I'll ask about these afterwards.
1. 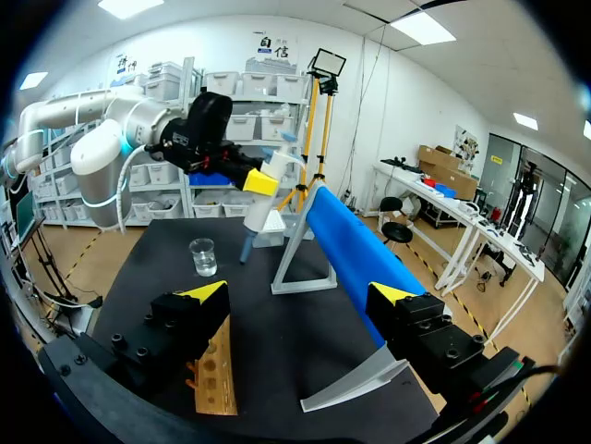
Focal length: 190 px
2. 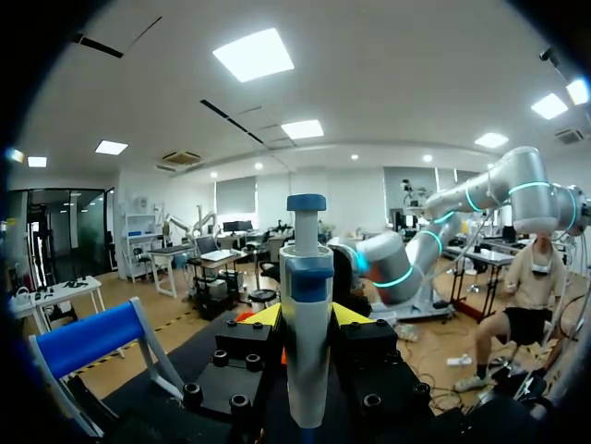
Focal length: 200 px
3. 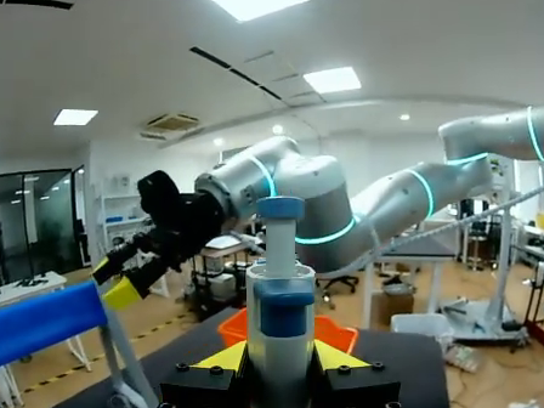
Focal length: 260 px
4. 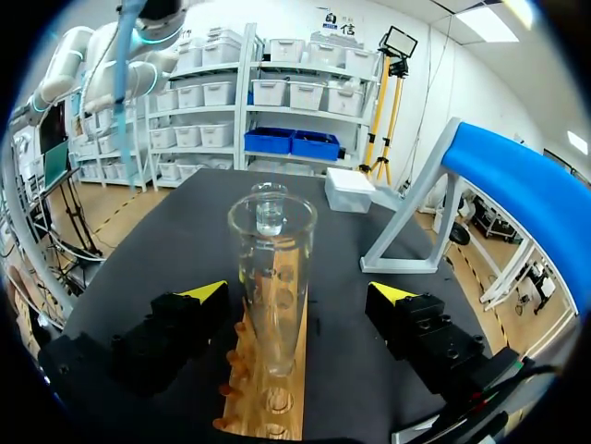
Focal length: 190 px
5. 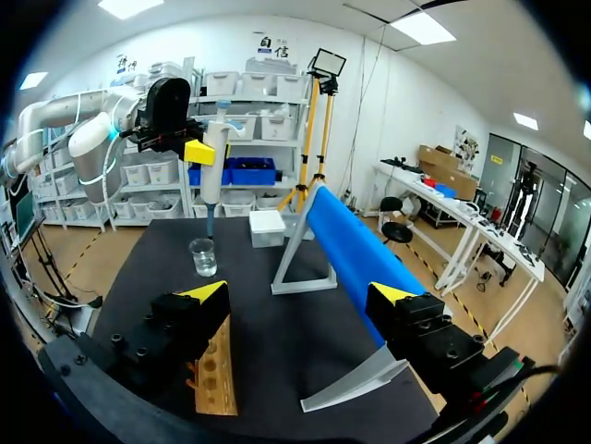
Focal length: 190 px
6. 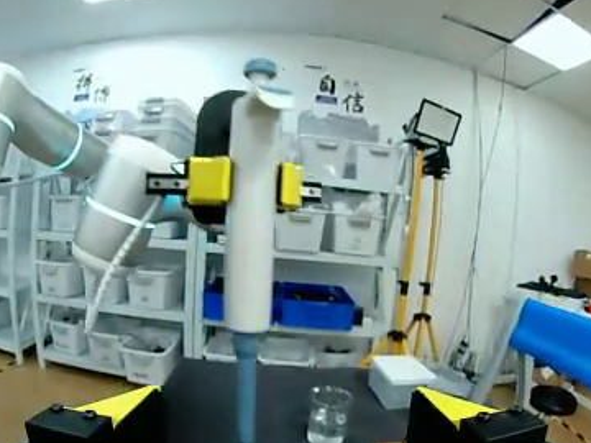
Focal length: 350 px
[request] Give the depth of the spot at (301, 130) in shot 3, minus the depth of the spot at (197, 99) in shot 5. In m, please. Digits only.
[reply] 3.64
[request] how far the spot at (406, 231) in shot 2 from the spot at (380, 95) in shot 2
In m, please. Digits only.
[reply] 3.32
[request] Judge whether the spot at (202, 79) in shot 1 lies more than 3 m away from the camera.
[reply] no
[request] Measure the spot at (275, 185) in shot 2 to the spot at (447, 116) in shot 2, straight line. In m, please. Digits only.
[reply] 4.61
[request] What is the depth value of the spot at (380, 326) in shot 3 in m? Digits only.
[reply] 1.90
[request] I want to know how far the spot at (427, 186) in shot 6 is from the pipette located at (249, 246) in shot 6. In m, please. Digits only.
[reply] 2.54
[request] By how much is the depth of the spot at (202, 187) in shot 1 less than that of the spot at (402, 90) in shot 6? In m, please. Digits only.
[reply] 0.83
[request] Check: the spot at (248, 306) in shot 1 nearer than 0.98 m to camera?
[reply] yes
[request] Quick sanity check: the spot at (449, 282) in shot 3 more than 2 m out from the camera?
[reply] yes
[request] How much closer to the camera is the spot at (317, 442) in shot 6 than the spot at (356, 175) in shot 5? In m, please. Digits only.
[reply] 2.23
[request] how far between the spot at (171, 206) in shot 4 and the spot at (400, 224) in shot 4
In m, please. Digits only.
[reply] 0.48
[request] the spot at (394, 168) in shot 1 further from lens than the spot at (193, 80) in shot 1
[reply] yes
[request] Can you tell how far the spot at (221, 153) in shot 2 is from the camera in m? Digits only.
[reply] 3.65
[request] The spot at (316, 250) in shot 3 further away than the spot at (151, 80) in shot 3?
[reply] no
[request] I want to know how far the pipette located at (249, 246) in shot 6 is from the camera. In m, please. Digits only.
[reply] 0.17
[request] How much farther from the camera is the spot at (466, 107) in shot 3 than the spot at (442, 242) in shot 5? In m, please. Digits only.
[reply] 0.58
